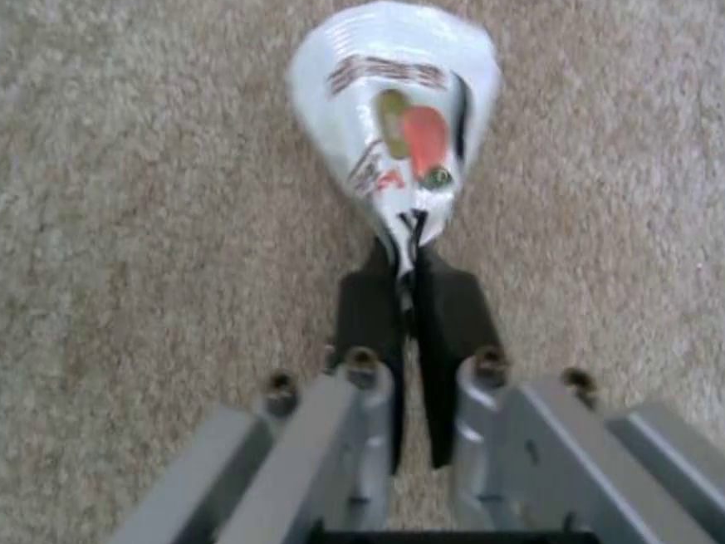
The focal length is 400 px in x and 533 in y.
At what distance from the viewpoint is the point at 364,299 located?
108 millimetres

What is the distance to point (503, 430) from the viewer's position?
0.086m

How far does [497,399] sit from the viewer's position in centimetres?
8.7

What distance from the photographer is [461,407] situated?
0.302 feet

